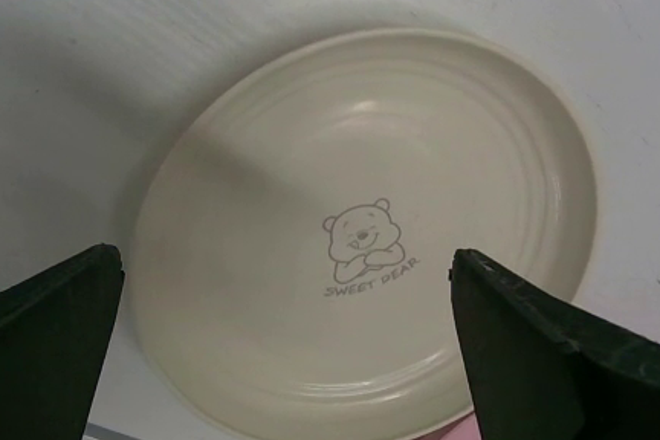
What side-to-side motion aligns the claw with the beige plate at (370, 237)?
Right: 33 mm.
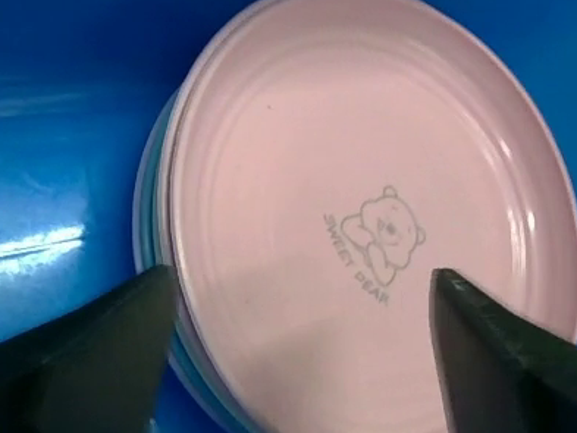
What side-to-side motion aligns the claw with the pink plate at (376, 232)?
Right: 28 mm.
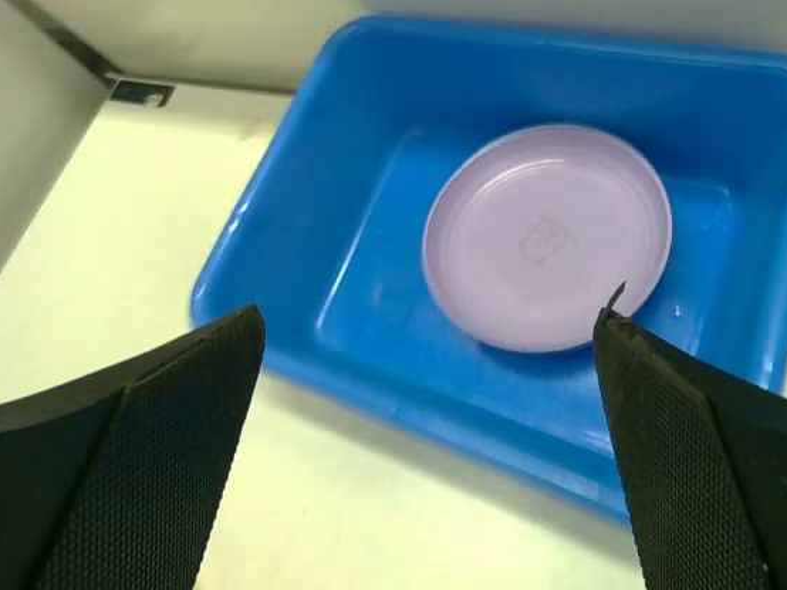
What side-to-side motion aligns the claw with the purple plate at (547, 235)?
Right: 87 mm.
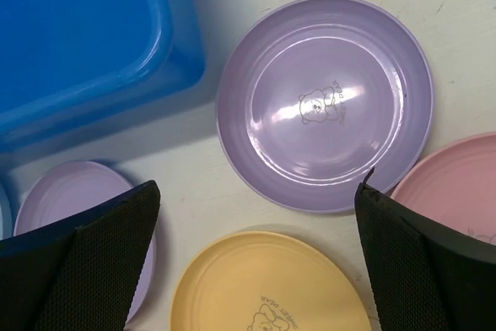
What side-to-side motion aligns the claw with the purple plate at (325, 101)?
Right: 59 mm.
